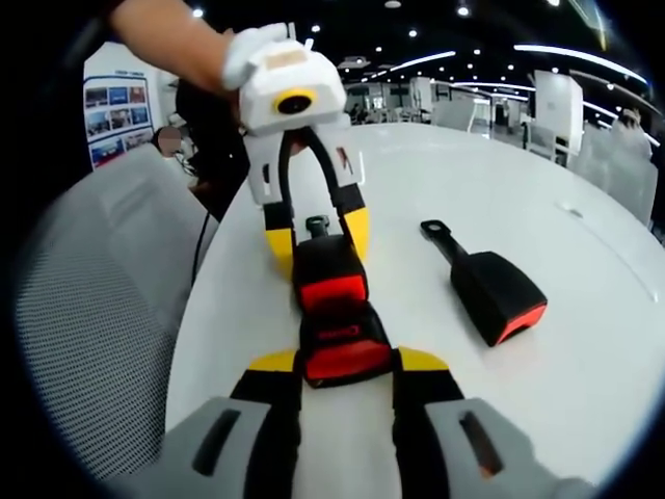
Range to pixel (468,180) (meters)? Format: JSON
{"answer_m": 0.345}

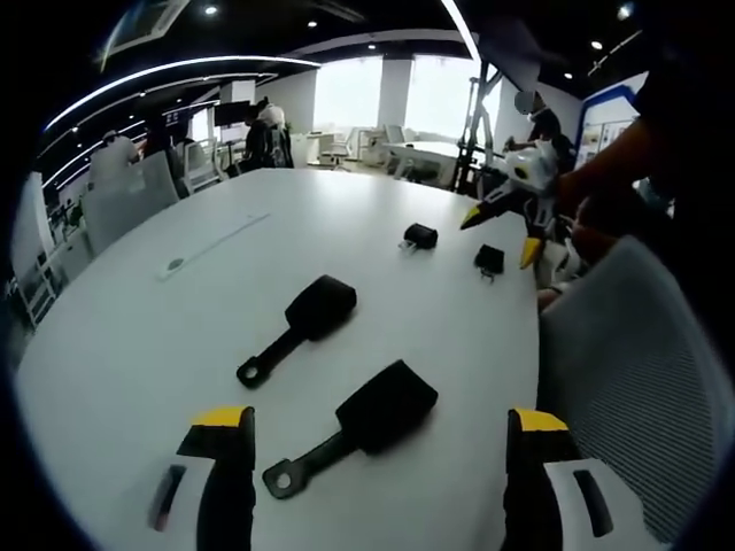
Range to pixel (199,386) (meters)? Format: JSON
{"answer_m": 0.187}

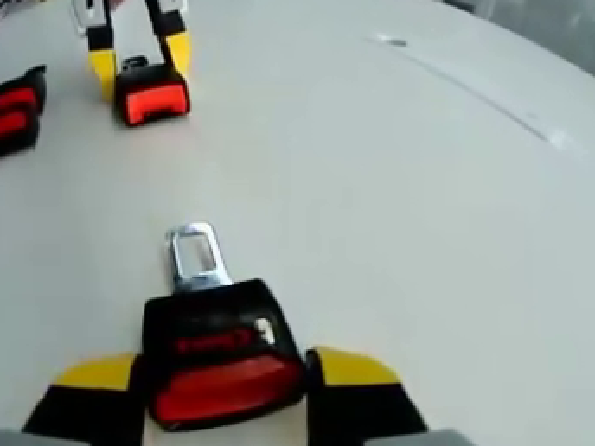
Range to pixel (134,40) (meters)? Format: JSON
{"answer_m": 0.394}

